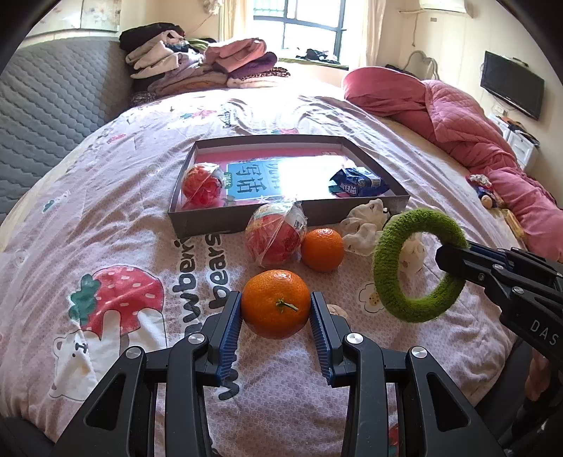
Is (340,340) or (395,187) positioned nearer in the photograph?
(340,340)

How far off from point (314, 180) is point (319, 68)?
290.1 centimetres

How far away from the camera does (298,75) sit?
2.215 metres

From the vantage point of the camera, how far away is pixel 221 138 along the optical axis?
0.362 m

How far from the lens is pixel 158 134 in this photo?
0.443 meters

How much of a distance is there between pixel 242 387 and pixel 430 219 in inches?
6.69

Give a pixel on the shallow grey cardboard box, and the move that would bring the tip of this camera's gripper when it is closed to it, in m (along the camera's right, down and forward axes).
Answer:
[197,221], offset (-0.084, -0.055, 0.085)

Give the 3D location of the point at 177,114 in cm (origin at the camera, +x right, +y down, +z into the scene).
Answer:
(-31.9, -40.3, 55.1)

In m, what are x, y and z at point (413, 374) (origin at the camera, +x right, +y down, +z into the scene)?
(0.046, 0.046, 0.053)

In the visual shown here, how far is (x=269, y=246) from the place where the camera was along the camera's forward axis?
0.538ft

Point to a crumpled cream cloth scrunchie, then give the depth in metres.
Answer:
[362,229], 0.191 metres

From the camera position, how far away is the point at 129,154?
1.217 ft

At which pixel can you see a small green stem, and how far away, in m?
[289,305], 0.102 m

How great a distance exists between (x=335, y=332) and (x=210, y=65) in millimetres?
1459

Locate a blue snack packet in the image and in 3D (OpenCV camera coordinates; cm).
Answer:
(355, 181), at (10.4, -8.0, 27.1)

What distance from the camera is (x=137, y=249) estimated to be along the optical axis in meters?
0.209

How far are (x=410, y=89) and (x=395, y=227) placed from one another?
94.8cm

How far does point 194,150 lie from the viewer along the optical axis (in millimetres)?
345

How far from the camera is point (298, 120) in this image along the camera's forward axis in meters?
0.536

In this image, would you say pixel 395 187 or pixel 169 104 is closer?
pixel 395 187

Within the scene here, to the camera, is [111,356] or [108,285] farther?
[108,285]

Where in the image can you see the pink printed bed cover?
(116, 183)
